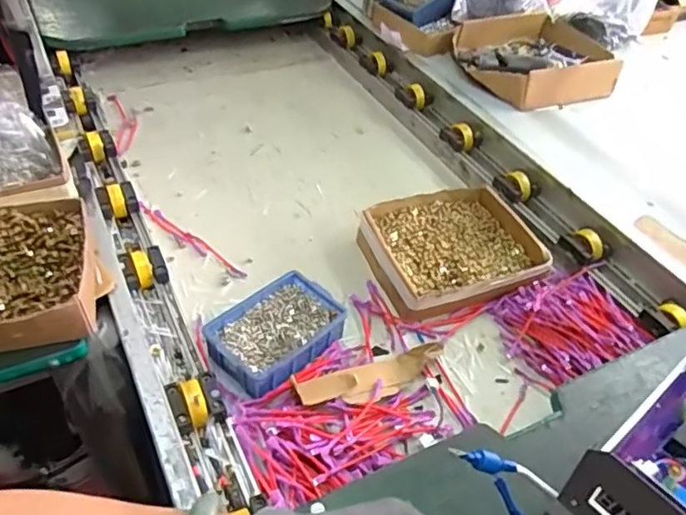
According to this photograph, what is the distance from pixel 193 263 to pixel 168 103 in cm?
43.8

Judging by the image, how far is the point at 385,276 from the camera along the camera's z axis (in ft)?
2.61

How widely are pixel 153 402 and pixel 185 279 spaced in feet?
0.83

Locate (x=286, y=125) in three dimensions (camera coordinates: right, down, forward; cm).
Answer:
(-10.2, -23.9, 107.2)

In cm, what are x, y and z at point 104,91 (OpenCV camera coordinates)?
(-45.2, -31.5, 112.4)

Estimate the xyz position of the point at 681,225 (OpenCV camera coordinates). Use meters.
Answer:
(0.475, -0.045, 0.832)

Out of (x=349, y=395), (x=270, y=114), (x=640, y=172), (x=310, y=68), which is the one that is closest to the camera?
(x=349, y=395)

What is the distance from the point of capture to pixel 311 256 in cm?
84.5

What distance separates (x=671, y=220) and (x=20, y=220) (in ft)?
2.74

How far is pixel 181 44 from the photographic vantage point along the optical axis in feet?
4.14

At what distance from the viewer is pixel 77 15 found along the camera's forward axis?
1199 mm

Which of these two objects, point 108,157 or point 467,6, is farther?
point 467,6

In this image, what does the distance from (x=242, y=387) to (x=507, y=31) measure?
0.86 m

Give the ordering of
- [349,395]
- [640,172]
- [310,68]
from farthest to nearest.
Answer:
[310,68]
[640,172]
[349,395]

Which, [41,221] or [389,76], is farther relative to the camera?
[389,76]

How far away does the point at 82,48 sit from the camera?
3.675ft

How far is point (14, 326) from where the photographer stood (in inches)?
21.90

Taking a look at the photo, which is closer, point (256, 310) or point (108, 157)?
point (256, 310)

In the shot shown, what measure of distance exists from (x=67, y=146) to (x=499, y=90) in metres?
0.69

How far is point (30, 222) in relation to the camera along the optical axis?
2.157 feet

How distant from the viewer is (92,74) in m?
1.19

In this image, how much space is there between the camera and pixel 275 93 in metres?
1.16

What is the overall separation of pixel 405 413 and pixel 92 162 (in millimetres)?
599
